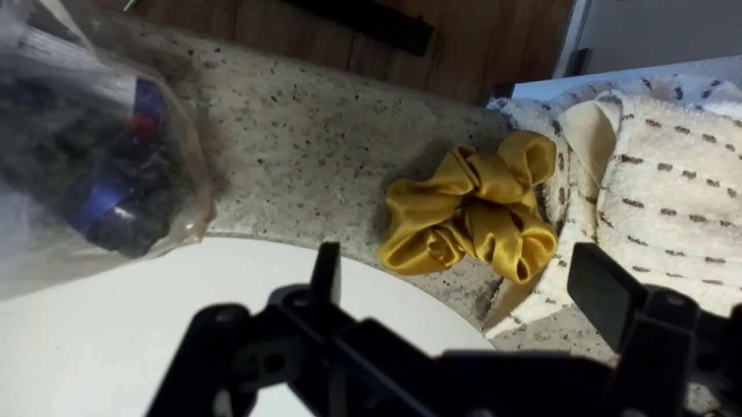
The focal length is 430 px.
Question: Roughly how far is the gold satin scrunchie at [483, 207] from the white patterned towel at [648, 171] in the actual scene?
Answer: 8.2 centimeters

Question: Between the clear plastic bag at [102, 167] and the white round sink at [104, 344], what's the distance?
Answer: 13.3 centimeters

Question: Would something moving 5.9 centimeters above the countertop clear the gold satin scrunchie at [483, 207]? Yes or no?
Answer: yes

